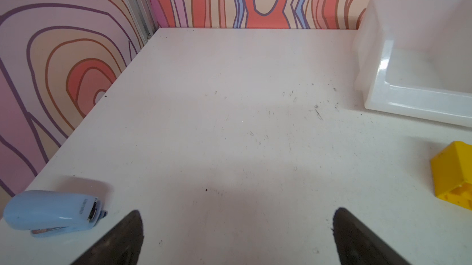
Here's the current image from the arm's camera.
### How far does the light-blue stapler sit to either side of the jaws? Round it.
left by 14 cm

### Would the hand remain short of the light-blue stapler following a 2.7 cm forward move along its axis? (yes/no)
yes

